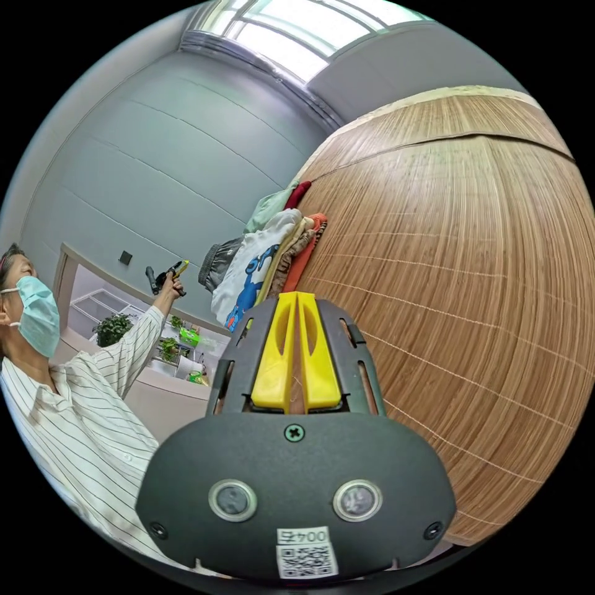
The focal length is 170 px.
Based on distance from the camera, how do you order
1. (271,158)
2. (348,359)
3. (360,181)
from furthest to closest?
(271,158) > (360,181) > (348,359)

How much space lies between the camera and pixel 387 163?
1.372 ft

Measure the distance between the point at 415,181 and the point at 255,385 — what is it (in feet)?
1.73

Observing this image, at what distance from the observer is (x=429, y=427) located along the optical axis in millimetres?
150

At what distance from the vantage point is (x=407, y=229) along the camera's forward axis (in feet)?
0.98

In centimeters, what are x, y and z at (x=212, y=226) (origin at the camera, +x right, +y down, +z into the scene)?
(-84.0, -73.8, 145.5)

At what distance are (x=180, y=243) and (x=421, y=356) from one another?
1828 millimetres

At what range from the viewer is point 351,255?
1.301 ft

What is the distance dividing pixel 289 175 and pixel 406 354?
2134mm

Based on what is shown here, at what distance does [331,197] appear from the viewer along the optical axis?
58.9 centimetres

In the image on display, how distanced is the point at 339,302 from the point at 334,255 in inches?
5.61

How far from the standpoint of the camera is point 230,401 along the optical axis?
0.190ft

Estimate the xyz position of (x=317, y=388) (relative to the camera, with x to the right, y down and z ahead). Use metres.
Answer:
(0.007, 0.034, 0.064)

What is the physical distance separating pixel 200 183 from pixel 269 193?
28.40 inches

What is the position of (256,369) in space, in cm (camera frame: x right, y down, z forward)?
(-1.8, 2.8, 7.0)

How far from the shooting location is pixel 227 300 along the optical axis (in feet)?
1.81

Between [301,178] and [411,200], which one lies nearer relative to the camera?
[411,200]

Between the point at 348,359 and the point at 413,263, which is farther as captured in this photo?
the point at 413,263

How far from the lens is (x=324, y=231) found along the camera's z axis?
0.53 meters

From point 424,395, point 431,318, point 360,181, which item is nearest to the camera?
point 424,395

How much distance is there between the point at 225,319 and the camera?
52.4cm

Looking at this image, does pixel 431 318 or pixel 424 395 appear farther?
pixel 431 318

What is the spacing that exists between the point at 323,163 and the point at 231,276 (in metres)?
0.85
